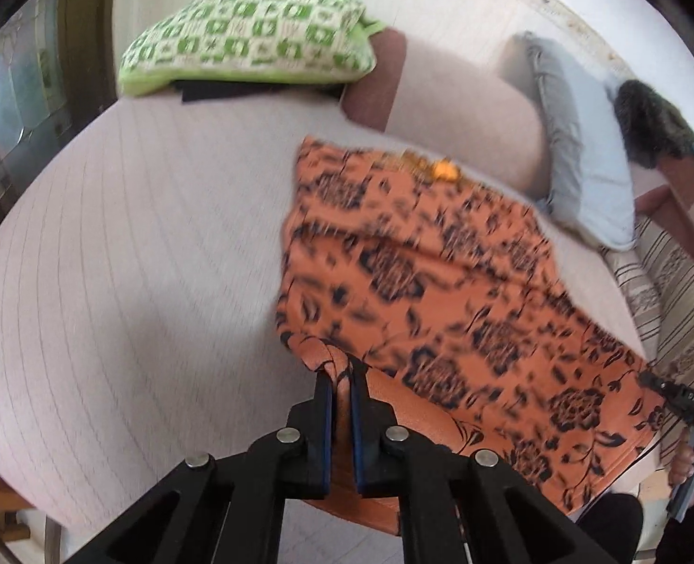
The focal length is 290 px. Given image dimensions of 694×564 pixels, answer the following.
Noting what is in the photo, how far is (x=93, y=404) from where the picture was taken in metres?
0.182

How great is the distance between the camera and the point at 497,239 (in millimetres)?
385

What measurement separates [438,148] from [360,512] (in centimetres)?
68.3

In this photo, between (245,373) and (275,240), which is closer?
(245,373)

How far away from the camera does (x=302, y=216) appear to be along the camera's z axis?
0.331 m

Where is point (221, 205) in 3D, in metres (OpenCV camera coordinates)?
(-0.159, -0.099, 0.342)

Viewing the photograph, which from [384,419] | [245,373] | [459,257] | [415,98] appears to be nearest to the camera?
[384,419]

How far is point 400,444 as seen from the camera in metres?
0.071

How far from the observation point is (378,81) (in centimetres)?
51.8

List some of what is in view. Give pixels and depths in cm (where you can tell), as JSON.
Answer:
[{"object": "pale quilted bed", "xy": [124, 262], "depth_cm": 26.7}, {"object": "pale blue pillow", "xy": [584, 167]}, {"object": "striped cushion", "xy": [669, 281]}]

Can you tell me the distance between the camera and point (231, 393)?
0.755 feet

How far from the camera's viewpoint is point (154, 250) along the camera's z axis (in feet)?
0.937

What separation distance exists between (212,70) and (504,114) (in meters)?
0.635

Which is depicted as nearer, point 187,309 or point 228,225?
point 187,309

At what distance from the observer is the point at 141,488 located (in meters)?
0.158

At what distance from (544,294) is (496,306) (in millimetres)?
118

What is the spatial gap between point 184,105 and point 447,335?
2.077 feet

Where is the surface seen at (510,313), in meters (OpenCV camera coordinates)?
(0.204, 0.037, 0.325)
